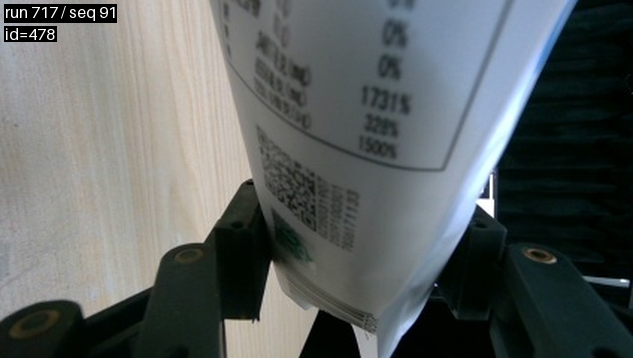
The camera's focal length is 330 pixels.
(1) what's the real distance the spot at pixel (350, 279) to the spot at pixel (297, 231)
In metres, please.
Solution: 0.016 metres.
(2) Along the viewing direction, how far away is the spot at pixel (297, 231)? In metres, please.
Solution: 0.069 metres.
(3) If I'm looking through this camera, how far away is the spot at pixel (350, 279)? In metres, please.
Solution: 0.071 metres.
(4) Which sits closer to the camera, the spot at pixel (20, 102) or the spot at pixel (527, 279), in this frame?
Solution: The spot at pixel (527, 279).
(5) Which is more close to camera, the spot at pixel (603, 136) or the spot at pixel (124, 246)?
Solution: The spot at pixel (124, 246).
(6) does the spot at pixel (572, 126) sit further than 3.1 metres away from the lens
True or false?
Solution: False.
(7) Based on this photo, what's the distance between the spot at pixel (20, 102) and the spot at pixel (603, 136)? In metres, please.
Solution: 2.102 metres.
